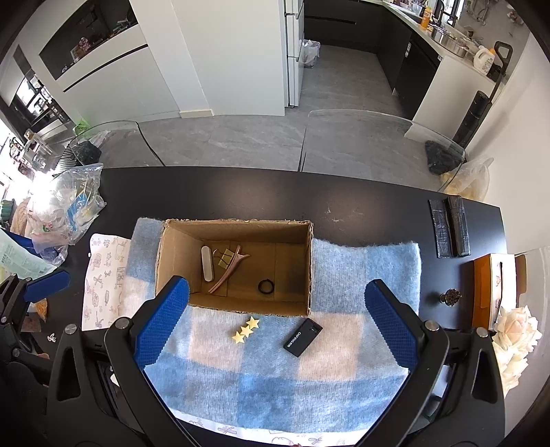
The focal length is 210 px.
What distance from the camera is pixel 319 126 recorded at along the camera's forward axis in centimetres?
40.9

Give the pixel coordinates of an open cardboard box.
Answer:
(306, 268)

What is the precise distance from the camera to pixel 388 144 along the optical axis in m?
0.423

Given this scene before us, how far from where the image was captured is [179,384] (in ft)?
0.923

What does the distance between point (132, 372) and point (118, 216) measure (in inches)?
21.90

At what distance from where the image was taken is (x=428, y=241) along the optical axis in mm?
378

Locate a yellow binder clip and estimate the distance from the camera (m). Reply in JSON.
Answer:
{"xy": [224, 258], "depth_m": 0.358}

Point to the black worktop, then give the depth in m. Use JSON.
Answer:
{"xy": [343, 196], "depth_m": 0.426}

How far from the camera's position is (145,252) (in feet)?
1.221

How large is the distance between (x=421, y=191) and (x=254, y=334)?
475 mm

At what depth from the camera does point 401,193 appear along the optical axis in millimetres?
421

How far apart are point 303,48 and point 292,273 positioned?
1.998 meters

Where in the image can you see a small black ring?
(266, 286)

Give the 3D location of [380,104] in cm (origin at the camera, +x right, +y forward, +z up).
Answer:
(92.2, 151.6, 101.0)

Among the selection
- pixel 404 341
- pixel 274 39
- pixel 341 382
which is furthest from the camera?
pixel 274 39

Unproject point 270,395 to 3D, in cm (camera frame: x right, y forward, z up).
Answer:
(-1.1, 27.3, -30.7)

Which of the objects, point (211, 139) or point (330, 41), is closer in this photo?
point (211, 139)

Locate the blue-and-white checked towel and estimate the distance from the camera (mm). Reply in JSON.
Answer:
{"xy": [275, 375], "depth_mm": 291}

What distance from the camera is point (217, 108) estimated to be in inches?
58.80

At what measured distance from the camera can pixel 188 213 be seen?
1.429 feet

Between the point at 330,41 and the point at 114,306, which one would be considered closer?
the point at 114,306

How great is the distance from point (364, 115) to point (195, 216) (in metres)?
0.418
